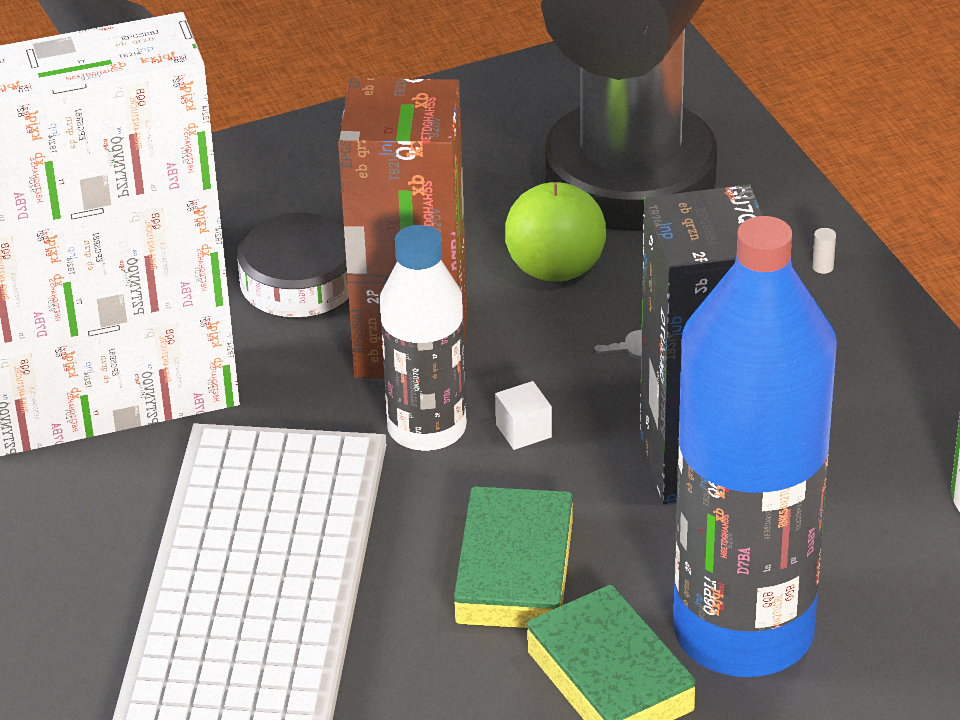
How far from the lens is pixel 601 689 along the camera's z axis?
171.2 centimetres

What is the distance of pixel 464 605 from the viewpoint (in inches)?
70.12

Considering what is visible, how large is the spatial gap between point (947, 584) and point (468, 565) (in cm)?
30.3

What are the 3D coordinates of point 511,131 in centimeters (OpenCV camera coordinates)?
(2.4, -17.4, 218.5)

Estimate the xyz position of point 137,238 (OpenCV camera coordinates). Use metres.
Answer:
(-0.219, -0.078, 1.839)

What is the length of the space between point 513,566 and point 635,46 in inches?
15.95

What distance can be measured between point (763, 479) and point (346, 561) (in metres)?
0.31

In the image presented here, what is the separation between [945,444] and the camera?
6.262 feet

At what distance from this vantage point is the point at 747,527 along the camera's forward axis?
1.67 m

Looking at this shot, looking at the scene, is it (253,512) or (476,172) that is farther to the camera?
(476,172)

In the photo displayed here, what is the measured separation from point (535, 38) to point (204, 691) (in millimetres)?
1861

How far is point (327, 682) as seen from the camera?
1740 millimetres

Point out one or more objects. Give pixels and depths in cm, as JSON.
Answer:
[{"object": "block", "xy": [523, 415], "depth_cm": 189.9}, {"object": "keyboard", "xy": [255, 577], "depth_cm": 180.5}]

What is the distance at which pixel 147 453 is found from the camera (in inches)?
75.59

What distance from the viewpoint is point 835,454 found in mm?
1904

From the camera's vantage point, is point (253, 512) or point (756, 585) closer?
point (756, 585)

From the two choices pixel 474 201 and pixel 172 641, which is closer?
pixel 172 641

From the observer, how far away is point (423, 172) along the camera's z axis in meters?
1.85
